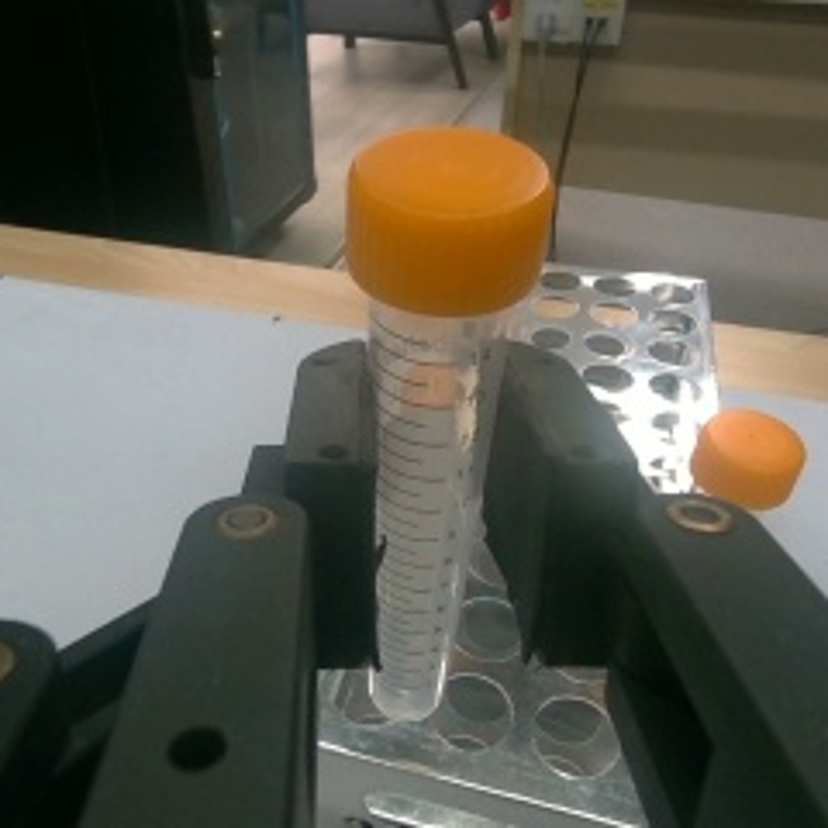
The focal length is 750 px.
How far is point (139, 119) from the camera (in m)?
1.43
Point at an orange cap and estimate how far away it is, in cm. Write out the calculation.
Pixel: (450, 191)
Edge pixels: (351, 218), (548, 226)
Size in the image = sqrt((548 - 351)**2 + (226 - 218)**2) = 197 px
Real size ~ 1.7 cm
Distance = focal length * real size / size in the image = 750 * 1.7 / 197 = 6.5 cm
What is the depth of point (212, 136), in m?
1.53
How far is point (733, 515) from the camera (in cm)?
7.3
